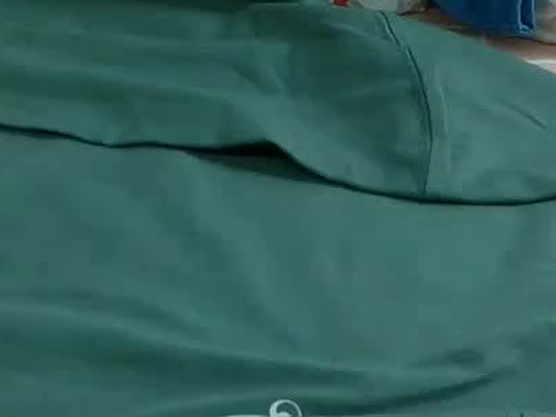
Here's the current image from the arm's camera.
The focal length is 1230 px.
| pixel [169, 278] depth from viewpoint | 36.2 cm |
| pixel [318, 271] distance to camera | 36.4 cm |
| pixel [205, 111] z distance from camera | 42.6 cm |
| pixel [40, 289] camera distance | 36.0 cm |
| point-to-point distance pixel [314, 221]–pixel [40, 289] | 8.3 cm |
